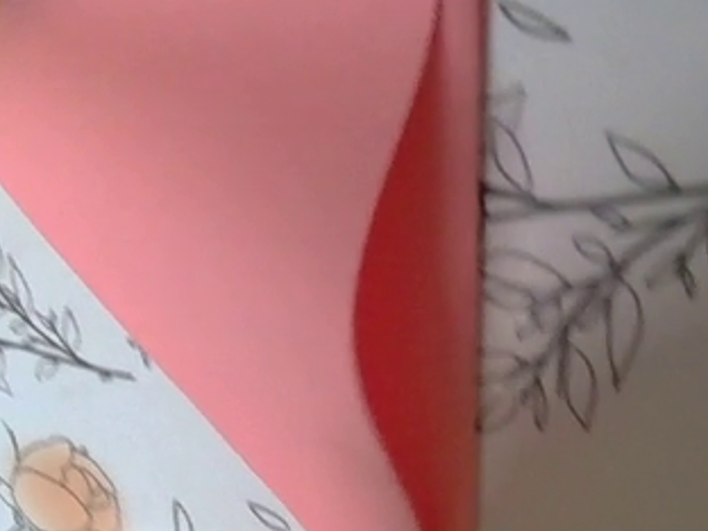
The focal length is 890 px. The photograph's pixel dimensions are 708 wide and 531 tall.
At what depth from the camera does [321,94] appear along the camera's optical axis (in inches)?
2.98

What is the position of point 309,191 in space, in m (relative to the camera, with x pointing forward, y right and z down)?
(0.079, -0.004, -0.006)

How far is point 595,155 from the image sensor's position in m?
0.068

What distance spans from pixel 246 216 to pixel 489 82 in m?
0.026

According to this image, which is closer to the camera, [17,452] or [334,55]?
[334,55]

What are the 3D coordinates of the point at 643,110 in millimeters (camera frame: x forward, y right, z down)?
(65, 21, -11)

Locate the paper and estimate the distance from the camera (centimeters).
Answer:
(232,94), 8.0 centimeters

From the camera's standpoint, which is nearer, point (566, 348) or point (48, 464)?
point (566, 348)

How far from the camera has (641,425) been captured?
72mm

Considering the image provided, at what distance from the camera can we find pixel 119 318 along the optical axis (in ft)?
0.321

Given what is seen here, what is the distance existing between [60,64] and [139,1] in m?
0.012

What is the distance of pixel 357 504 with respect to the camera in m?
0.088

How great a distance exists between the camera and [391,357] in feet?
0.264

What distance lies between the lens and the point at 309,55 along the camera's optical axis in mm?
75

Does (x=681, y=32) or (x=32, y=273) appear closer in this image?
(x=681, y=32)

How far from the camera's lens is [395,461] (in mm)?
84

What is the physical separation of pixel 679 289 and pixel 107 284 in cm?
5.9

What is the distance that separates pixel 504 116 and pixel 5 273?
0.208 feet
